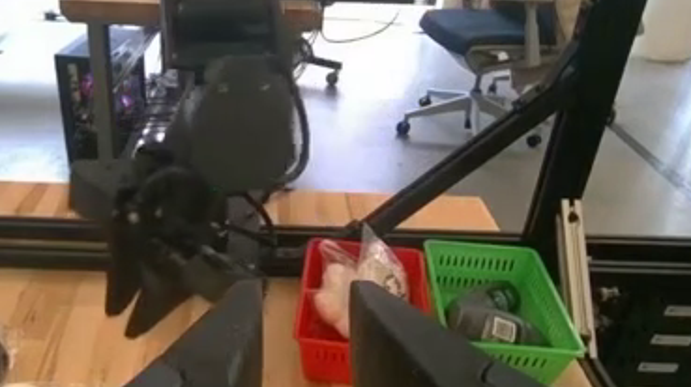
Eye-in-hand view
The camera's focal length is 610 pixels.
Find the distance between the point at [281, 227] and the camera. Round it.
Approx. 0.7 m

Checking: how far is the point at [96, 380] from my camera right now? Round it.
Approx. 0.5 m

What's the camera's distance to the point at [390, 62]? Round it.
Approx. 3.9 m

